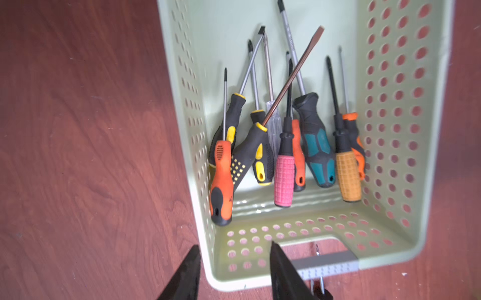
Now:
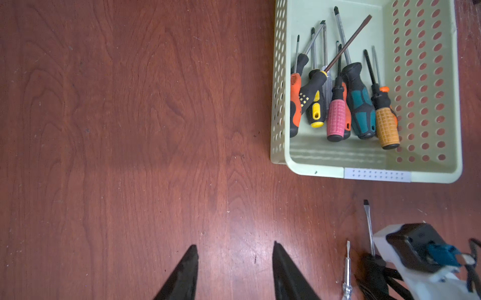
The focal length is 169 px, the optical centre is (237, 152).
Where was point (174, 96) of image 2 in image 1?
[95, 178]
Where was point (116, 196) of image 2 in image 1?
[75, 285]
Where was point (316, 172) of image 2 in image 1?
[245, 286]
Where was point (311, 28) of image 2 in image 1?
[247, 41]
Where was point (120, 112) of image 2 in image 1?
[44, 209]
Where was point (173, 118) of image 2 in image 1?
[102, 202]
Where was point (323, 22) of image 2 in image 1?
[262, 29]
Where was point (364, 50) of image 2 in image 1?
[327, 58]
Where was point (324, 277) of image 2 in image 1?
out of view
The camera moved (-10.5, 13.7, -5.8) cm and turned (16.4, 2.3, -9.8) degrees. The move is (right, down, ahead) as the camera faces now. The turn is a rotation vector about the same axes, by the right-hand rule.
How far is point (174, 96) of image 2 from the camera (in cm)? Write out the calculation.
In image 1: (95, 178)
Lens distortion: small
Corrected for the turn = (95, 178) rotated by (-16.4, -2.3, 9.8) degrees = (65, 204)
Shift in x = 65 − 174 = -109 px
Pixels from centre = 65 − 237 = -172 px
Depth = (focal length × move right − pixels from centre × move ahead) ÷ shift = (169 × (-10.5) − (-172) × (-5.8)) ÷ (-109) = (-1774.5 − 997.6) ÷ (-109) = -2772.1 ÷ (-109) = 25.4 cm
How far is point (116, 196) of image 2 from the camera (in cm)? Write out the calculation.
In image 1: (75, 285)
Lens distortion: small, but non-square pixels can throw off triangulation
Depth ≈ 23.5 cm
